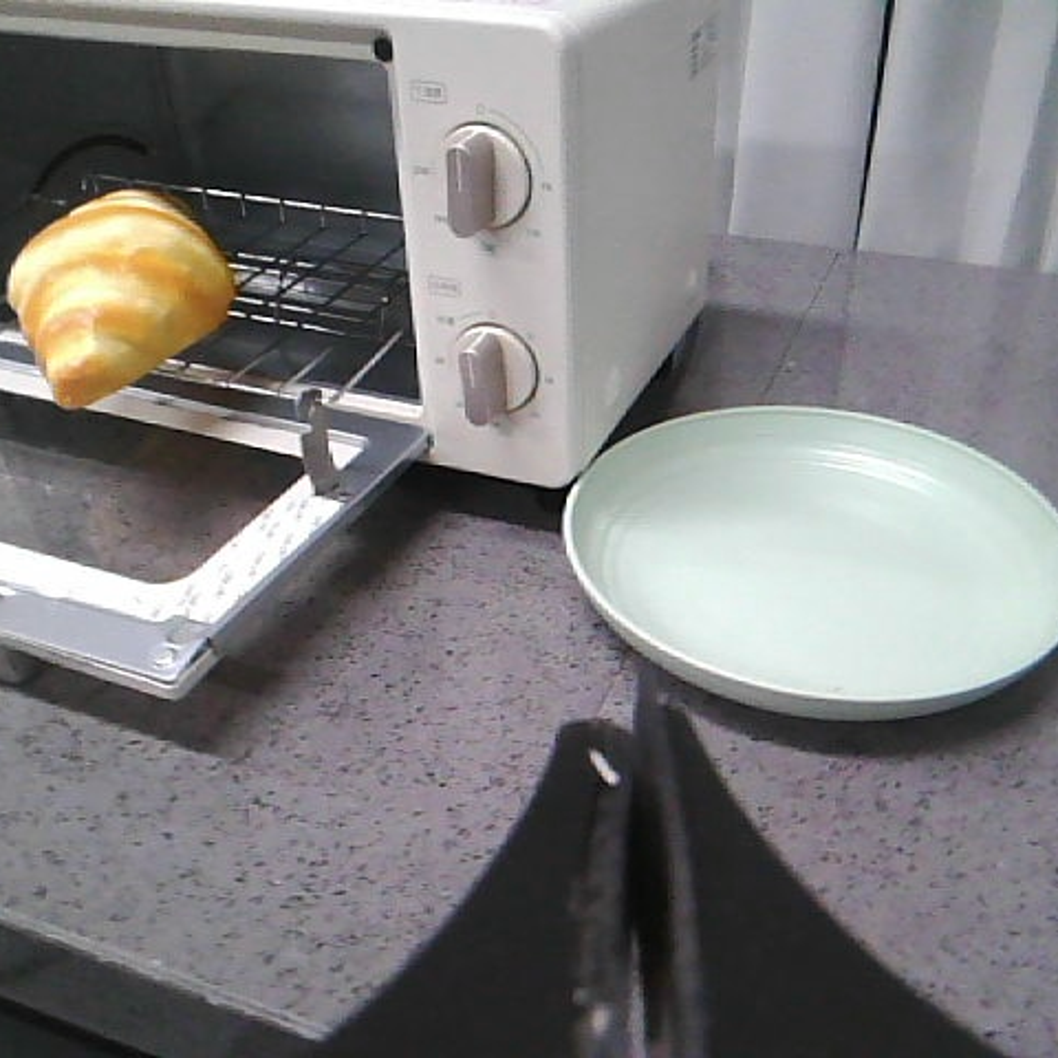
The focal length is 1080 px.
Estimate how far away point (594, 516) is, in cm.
44.3
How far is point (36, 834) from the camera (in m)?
0.325
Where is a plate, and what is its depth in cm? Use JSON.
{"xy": [823, 563], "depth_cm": 44.1}
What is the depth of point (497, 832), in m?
0.329
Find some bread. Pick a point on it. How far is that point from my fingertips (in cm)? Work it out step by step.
Where the fingertips would meet: pixel (636, 801), depth ≈ 11.7 cm
Bread: pixel (122, 281), depth ≈ 40.6 cm
Ahead = object depth - fingertip depth = 40.6 - 11.7 = 28.9 cm
Right of the fingertips ≈ -18.4 cm
Down from the fingertips ≈ -11.5 cm
Distance = sqrt(ahead^2 + right^2 + down^2) = sqrt(28.9^2 + (-18.4)^2 + (-11.5)^2) = 36.1 cm
